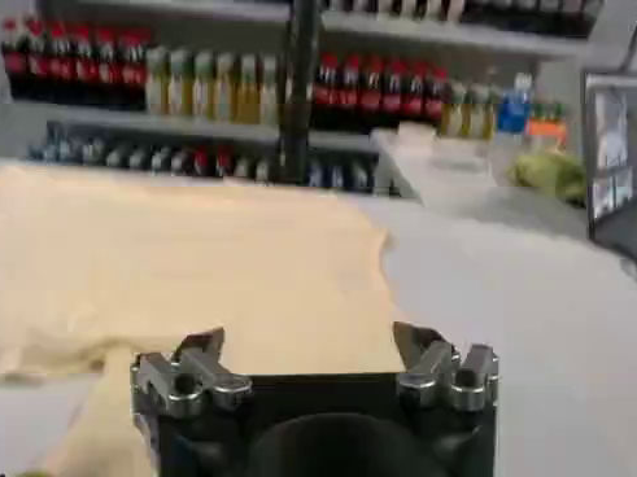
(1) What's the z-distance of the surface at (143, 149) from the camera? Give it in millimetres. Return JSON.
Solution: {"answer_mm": 1367}
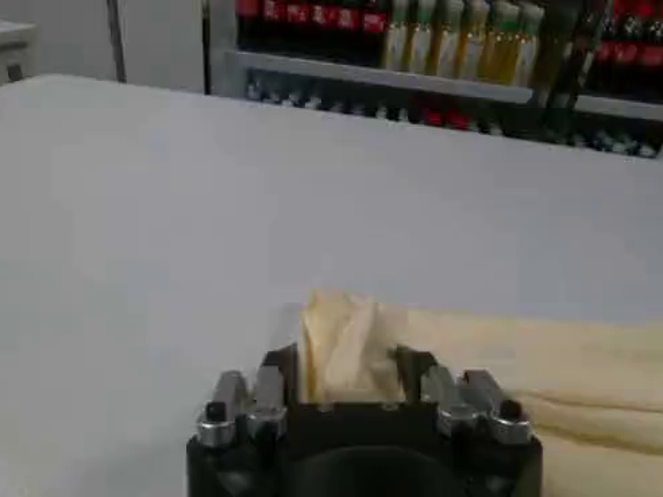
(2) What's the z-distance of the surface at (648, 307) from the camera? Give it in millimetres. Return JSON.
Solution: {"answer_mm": 316}
